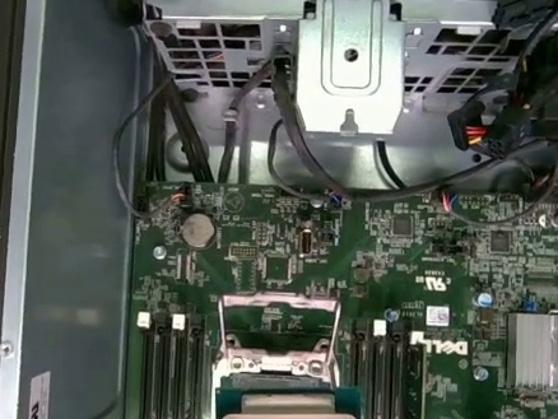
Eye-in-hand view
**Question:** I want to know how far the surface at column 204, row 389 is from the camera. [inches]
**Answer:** 11.5 in

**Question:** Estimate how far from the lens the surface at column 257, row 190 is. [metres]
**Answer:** 0.311 m

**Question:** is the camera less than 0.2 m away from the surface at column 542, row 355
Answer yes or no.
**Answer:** no

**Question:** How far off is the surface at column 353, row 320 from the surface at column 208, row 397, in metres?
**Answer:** 0.098 m

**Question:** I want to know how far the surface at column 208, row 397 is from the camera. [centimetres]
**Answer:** 29.0 cm

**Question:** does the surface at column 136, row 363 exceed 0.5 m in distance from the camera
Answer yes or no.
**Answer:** no

